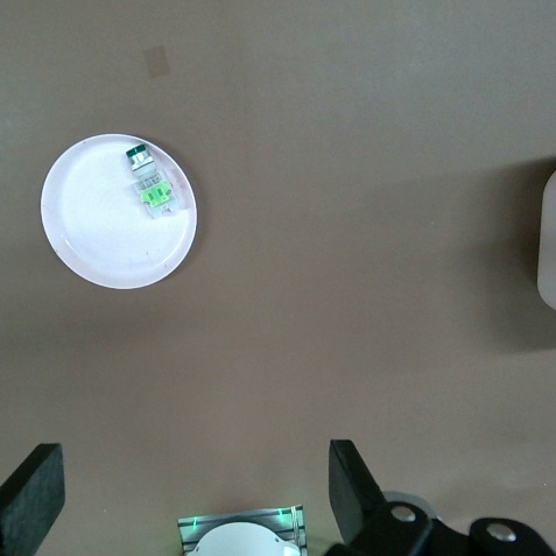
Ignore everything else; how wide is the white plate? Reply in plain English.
Looks like 18.6 cm.
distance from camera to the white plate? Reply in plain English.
Looks like 55.8 cm.
